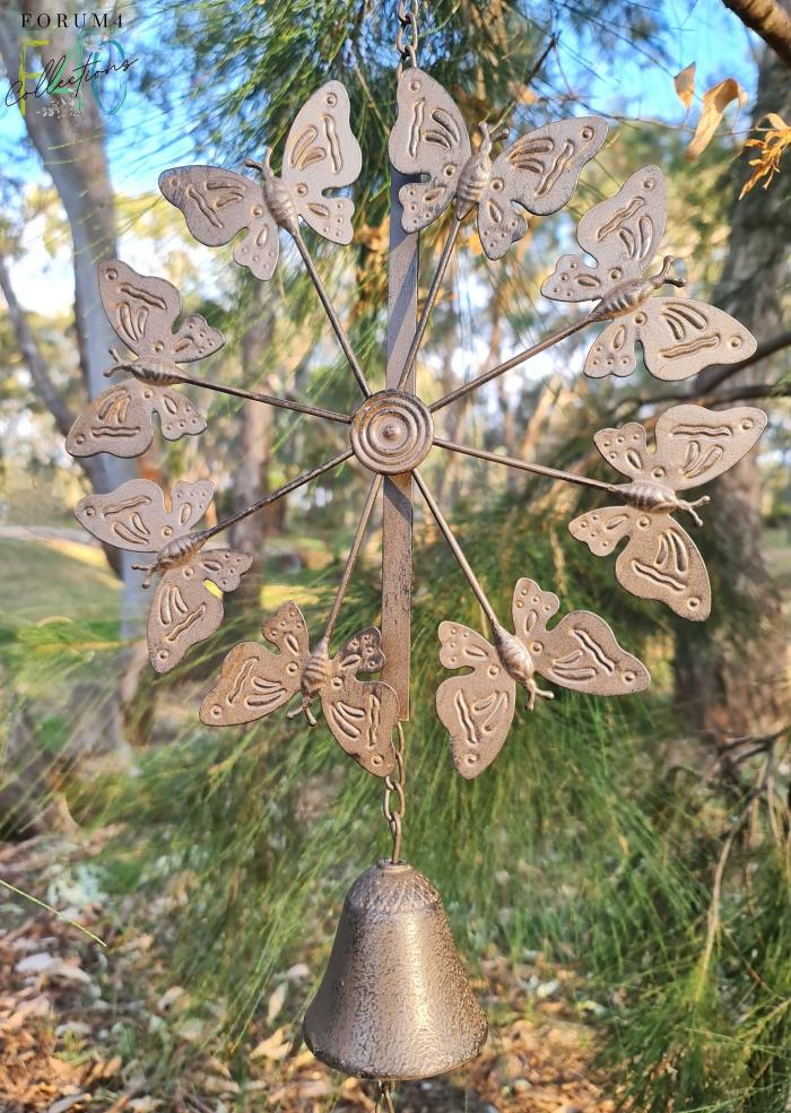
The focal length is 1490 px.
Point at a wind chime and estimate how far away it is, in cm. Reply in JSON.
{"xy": [391, 459], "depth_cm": 64.5}
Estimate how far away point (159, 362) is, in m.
0.675
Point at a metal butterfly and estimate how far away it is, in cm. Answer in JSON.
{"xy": [520, 663], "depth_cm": 64.5}
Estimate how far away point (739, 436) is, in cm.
63.5
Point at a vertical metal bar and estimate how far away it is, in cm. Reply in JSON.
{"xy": [400, 486], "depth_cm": 66.1}
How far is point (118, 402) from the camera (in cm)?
67.8
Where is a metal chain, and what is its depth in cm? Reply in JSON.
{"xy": [397, 789], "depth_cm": 67.4}
